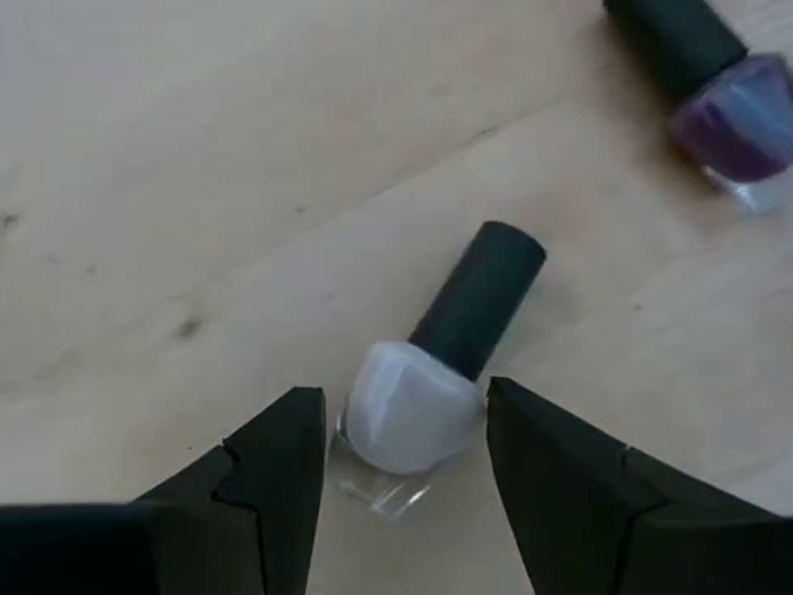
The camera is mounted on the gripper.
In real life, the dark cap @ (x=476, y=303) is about 3.2 cm long.
